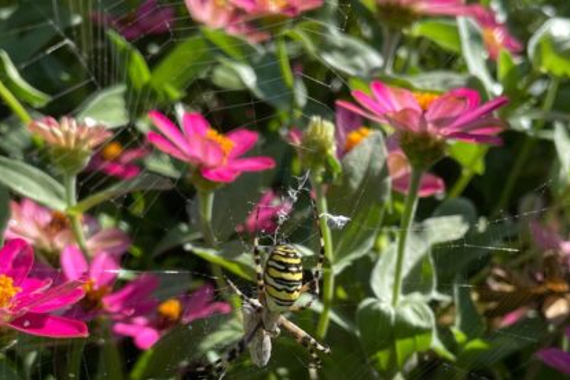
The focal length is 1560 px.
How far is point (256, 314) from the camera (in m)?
0.432
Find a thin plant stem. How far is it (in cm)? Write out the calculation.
Location: (330, 257)
Edge pixels: (317, 177), (323, 338)
Size in the image = √((323 − 317)² + (338 − 177)²) = 161 px
Actual size ≈ 4.6 cm
Depth = focal length × actual size / size in the image = 1560 × 4.6 / 161 = 44.6 cm
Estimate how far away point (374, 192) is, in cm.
45.6
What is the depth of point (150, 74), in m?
0.541
